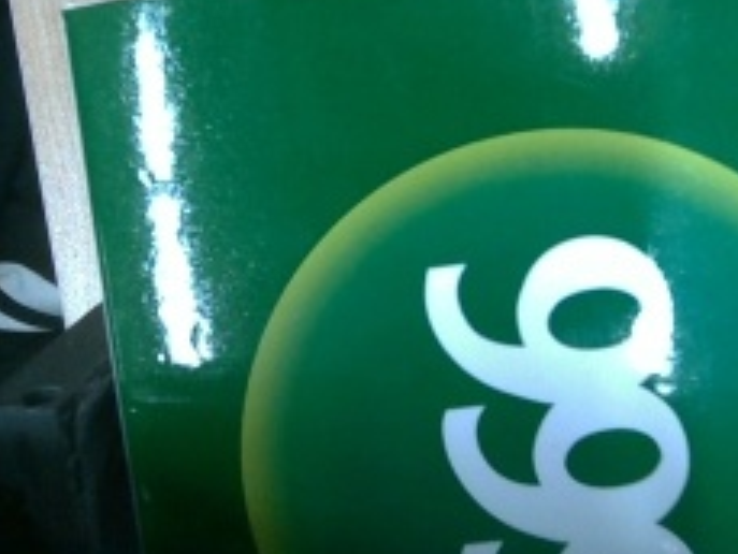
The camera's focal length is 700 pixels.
<question>How much distance separates the camera from the surface at (x=720, y=136)? Reply in plain English.</question>
<answer>It's 0.055 meters away.</answer>
<question>Going by depth from the camera, is the surface at (x=726, y=114) the nearer one relative to the surface at (x=4, y=333)?</question>
<answer>yes</answer>
<question>How far off is the surface at (x=56, y=462) from whoever took this picture? Reply in plain English.</question>
<answer>Its depth is about 0.071 meters.</answer>
<question>What's the distance to the surface at (x=533, y=272) from the camera position? Reply in plain English.</question>
<answer>Approximately 0.060 meters.</answer>
<question>What's the distance to the surface at (x=443, y=336) from the camera position? Reply in plain English.</question>
<answer>It's 0.063 meters away.</answer>
<question>Camera-to-surface at (x=610, y=285) range? Reply in plain English.</question>
<answer>That's 0.059 meters.</answer>
